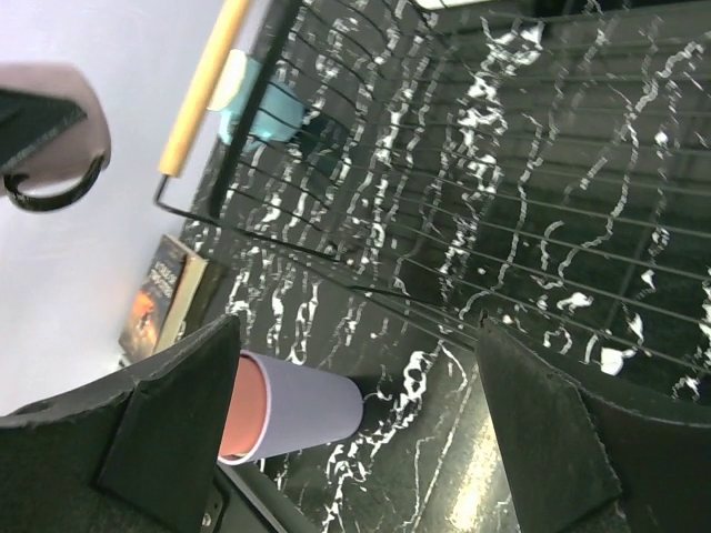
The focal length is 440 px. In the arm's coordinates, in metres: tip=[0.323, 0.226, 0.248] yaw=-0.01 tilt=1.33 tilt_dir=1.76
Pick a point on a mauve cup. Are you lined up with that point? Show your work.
Mauve cup: at (287, 408)
Going straight down, the gripper lands at: (558, 389)
Offset right in the image ≈ -0.169 m
Offset up in the image ≈ -0.010 m
Image right, in the arm's axes = (cos(yaw), sin(yaw)) = (cos(-0.01), sin(-0.01)) = (1.000, -0.010)
Image up, in the arm's axes = (-sin(yaw), cos(yaw)) = (0.010, 1.000)
Move = offset right × image right + offset up × image up = -0.169 × (1.000, -0.010) + (-0.010) × (0.010, 1.000) = (-0.169, -0.008) m
Target = tip + move = (0.323, 0.226) + (-0.169, -0.008) = (0.154, 0.218) m
Length of the move = √((-0.169)² + (-0.008)²) = 0.169 m
Lined up (within 0.02 m)? 0.169 ≥ 0.02, so no
